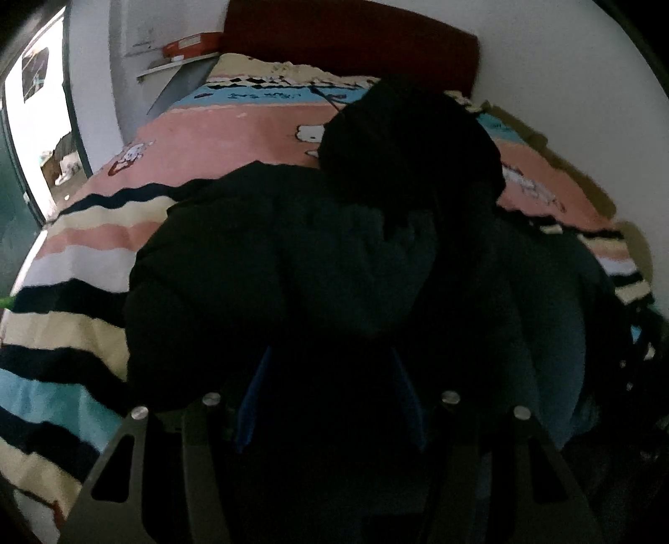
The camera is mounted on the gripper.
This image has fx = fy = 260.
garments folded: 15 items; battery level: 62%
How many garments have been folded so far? 15 items have been folded so far.
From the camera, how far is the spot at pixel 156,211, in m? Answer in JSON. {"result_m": 0.232}
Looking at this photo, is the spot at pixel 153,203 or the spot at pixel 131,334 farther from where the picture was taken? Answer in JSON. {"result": "spot at pixel 153,203"}
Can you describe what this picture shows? A dimly lit bedroom with dark clothing spread on a bed with striped bedding, seen from behind a gripper, with an open doorway on the left.
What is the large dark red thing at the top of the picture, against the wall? It looks like the headboard of the bed.
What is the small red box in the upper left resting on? The red box is resting on a small wall shelf.
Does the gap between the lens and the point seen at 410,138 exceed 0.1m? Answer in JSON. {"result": true}
